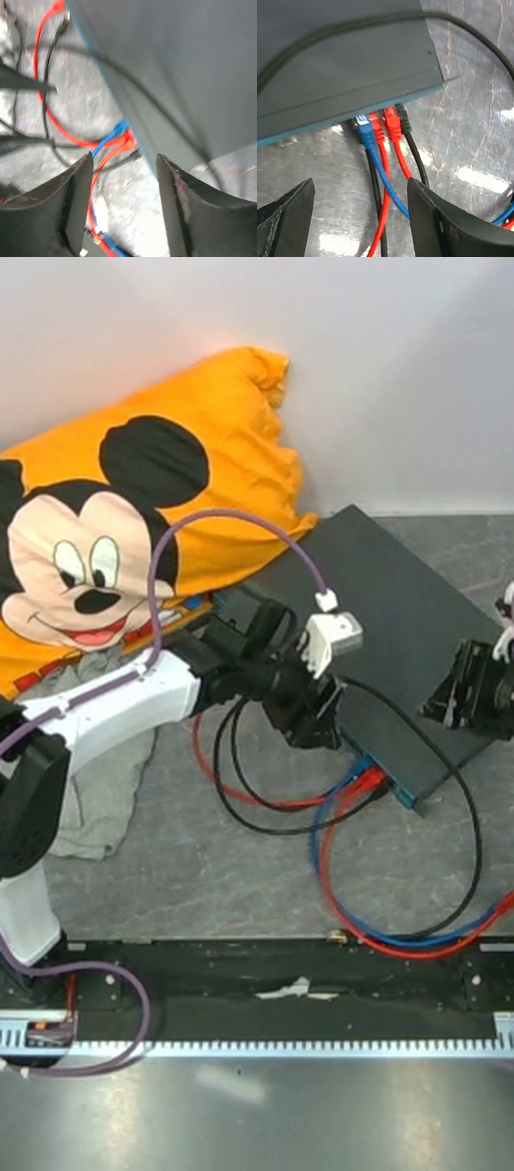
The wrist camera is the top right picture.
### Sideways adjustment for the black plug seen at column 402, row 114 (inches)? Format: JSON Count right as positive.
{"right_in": 1.6}

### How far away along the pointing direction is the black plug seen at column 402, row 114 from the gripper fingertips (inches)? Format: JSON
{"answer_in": 4.0}

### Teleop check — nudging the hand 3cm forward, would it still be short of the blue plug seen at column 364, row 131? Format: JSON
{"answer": true}

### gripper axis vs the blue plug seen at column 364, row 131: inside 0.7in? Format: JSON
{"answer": false}

